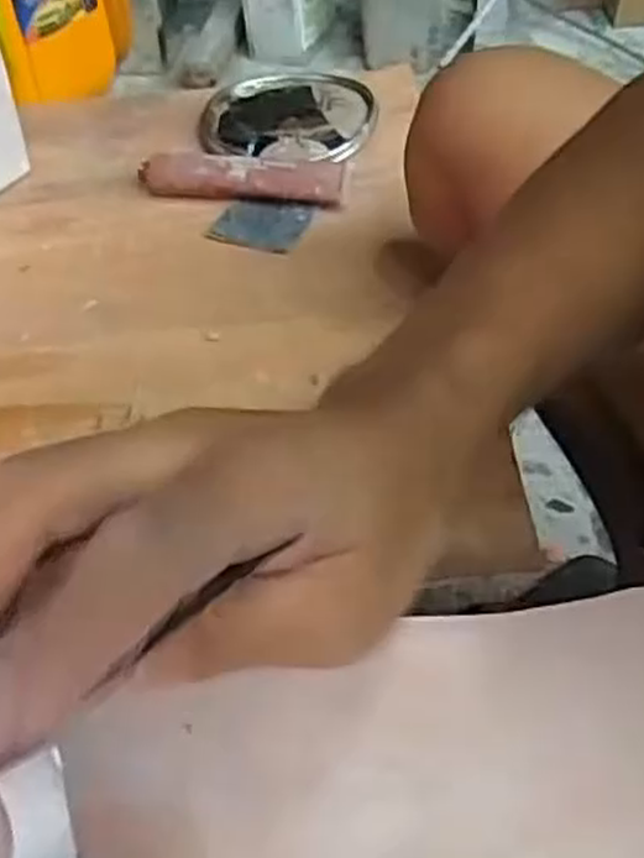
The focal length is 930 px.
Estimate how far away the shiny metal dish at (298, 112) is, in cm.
79.7
